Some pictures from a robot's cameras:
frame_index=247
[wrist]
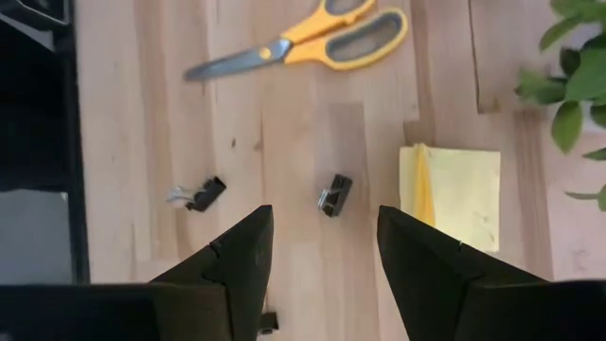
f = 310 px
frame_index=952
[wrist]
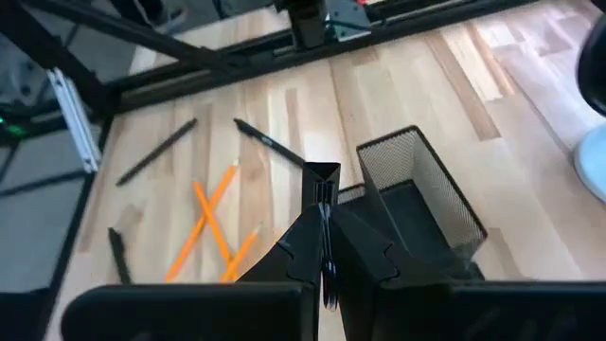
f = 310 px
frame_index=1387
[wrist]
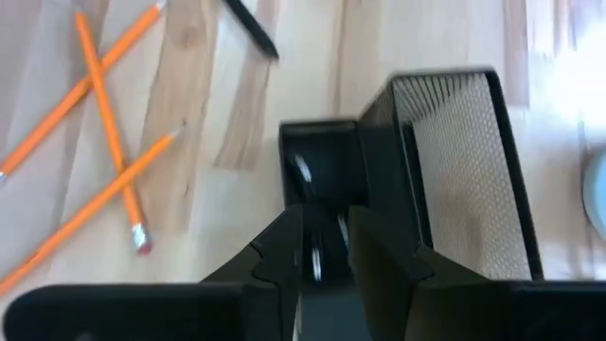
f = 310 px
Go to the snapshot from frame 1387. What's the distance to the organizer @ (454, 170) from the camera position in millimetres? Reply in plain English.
The depth is 190 mm.

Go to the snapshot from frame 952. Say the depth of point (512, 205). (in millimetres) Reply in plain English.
Depth: 297 mm.

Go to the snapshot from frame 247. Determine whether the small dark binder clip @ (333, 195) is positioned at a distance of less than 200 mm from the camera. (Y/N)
N

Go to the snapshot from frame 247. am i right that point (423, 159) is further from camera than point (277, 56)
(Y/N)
N

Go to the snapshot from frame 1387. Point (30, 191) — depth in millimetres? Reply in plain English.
I'd say 211 mm.

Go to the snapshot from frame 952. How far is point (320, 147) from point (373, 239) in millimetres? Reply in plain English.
It's about 313 mm.

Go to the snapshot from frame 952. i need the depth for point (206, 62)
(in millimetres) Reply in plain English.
463 mm from the camera.

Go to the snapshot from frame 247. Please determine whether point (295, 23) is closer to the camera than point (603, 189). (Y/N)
N

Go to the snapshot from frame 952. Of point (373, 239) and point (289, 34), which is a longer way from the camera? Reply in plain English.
I think point (289, 34).

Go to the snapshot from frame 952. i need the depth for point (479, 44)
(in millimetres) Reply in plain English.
Roughly 408 mm from the viewpoint.

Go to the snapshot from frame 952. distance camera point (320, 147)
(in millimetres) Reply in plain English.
I'd estimate 388 mm.

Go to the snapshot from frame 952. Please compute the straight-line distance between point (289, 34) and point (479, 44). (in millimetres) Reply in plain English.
Estimated: 276 mm.

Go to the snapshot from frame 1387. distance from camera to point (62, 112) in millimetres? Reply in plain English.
The camera is 218 mm from point (62, 112).

